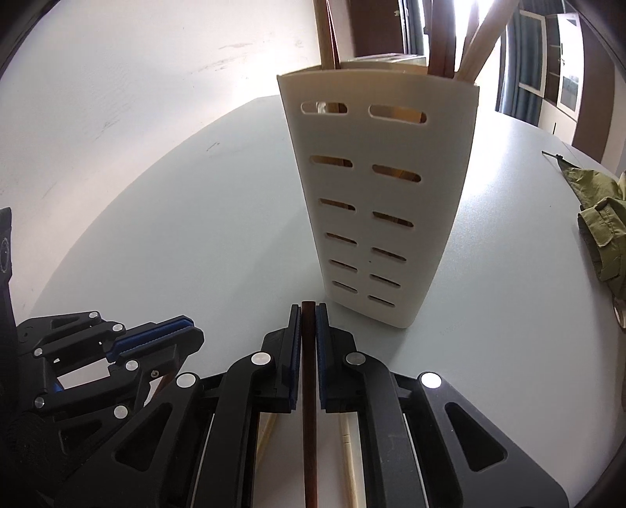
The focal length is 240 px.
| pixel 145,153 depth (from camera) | 58.0 cm. |
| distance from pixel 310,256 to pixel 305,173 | 13.2 cm. |
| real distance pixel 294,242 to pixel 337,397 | 20.8 cm. |
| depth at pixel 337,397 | 6.5 cm. |
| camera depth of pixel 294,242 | 26.3 cm. |
